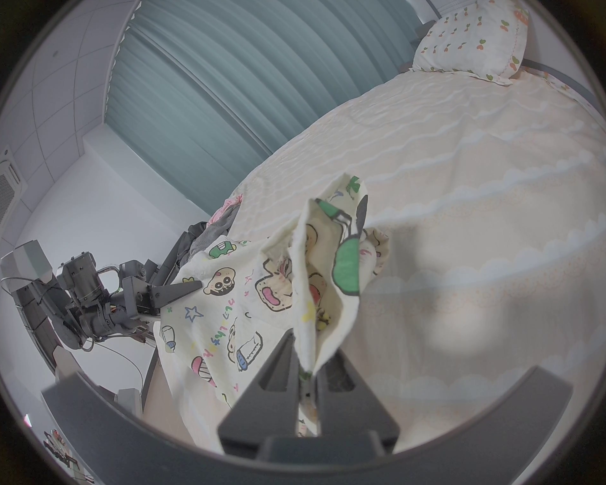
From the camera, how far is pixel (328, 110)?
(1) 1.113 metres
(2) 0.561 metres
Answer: 1
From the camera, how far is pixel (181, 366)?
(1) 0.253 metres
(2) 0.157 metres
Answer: 1
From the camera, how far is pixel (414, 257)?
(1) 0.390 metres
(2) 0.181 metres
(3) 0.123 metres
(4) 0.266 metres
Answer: 3
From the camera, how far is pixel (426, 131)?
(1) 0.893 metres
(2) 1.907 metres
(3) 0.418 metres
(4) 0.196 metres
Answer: 4
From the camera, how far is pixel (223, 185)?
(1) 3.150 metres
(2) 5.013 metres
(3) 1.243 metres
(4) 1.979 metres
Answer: 4
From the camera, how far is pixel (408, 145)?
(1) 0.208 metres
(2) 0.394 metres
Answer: 1
